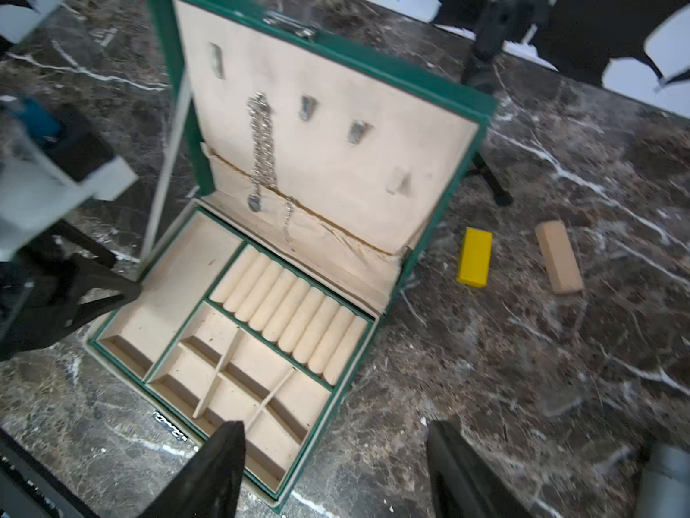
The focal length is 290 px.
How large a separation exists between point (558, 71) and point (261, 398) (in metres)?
0.559

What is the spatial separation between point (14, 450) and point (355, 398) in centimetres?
35.8

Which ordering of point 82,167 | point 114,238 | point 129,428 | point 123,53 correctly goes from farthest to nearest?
point 123,53
point 114,238
point 129,428
point 82,167

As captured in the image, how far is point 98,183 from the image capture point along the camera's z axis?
0.179 metres

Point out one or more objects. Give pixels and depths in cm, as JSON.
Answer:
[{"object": "tan wooden block", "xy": [557, 261], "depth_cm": 33.2}, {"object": "yellow block", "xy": [475, 256], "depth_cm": 33.2}]

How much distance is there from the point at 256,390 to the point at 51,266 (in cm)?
18.0

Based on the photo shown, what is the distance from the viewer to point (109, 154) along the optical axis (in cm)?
17.8

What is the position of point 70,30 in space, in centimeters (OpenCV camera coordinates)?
(-45.6, -35.3, 46.7)

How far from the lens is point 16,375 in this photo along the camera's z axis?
11.87 inches

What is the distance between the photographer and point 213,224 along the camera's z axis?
303 mm

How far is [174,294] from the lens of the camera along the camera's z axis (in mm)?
280

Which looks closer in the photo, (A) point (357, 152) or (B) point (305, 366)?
(A) point (357, 152)

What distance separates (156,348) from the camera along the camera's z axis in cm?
26.4

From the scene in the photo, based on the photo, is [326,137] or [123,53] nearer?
[326,137]

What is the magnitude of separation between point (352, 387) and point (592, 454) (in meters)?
0.238

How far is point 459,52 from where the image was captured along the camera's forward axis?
0.446 meters

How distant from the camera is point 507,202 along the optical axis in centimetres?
36.0

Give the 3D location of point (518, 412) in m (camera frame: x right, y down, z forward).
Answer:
(0.174, 0.144, 0.297)
